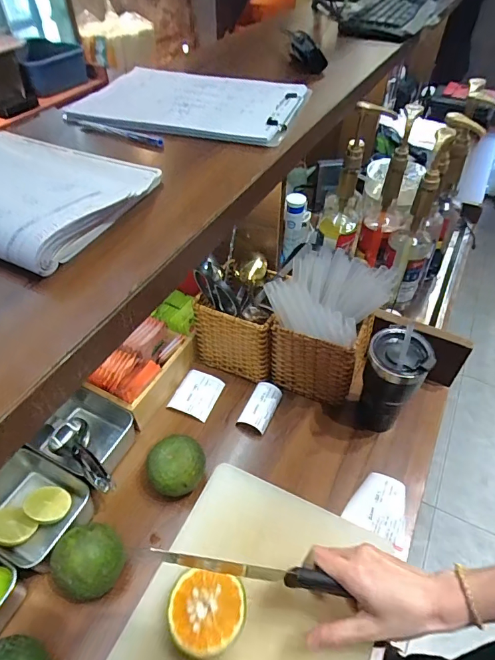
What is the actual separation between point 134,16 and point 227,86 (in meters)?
1.989

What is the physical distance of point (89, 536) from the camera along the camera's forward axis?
456mm

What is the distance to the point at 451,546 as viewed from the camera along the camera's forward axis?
125.1cm

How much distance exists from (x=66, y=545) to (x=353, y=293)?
1.533 ft

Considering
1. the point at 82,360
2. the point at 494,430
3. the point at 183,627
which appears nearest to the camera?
the point at 82,360

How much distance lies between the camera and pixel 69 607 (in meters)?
0.472

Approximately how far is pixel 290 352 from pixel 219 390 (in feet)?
0.471

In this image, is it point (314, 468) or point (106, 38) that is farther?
point (106, 38)

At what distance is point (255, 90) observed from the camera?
0.630 m

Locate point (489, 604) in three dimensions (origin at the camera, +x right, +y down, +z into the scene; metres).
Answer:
(0.202, 0.229, 0.342)

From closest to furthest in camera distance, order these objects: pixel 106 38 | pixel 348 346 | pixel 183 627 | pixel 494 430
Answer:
1. pixel 183 627
2. pixel 348 346
3. pixel 494 430
4. pixel 106 38

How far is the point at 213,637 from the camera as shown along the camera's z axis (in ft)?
1.373

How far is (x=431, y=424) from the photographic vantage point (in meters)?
0.630

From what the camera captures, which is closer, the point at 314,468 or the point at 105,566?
the point at 105,566

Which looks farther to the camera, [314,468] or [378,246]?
[378,246]

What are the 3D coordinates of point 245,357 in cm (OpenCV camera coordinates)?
(-0.3, 4.4, 64.7)

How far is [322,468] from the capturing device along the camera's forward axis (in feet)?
1.912

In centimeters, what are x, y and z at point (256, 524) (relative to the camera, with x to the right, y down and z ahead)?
(1.2, 25.1, 52.9)

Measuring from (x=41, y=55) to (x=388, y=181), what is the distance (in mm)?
1536

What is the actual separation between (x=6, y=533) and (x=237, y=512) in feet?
0.920

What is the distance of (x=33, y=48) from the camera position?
1.557 m

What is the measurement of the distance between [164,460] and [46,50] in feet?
5.756

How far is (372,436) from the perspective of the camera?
0.618 m
